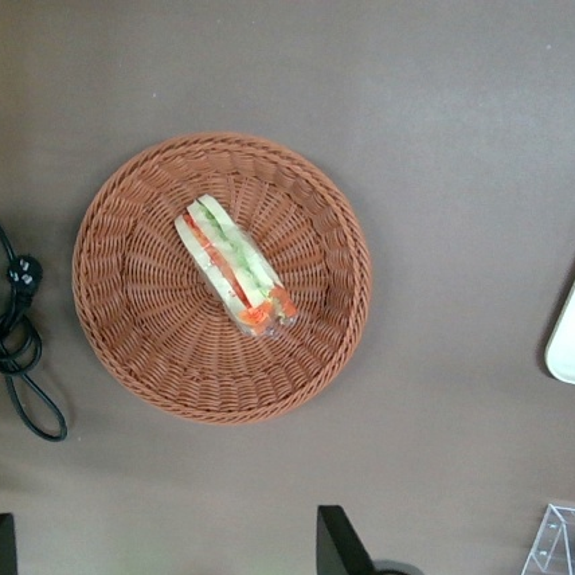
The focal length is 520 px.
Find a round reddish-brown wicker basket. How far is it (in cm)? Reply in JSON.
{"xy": [163, 335], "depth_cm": 57.4}
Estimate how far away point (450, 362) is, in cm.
57.6
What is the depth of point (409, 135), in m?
0.507
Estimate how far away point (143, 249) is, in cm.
55.0
